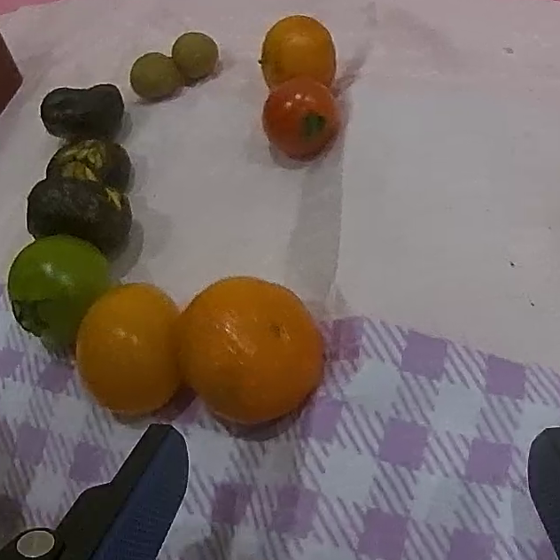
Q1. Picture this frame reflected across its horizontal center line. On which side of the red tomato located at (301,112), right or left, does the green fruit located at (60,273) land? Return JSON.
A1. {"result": "left"}

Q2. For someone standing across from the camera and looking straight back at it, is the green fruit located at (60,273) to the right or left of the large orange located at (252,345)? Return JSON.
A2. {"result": "right"}

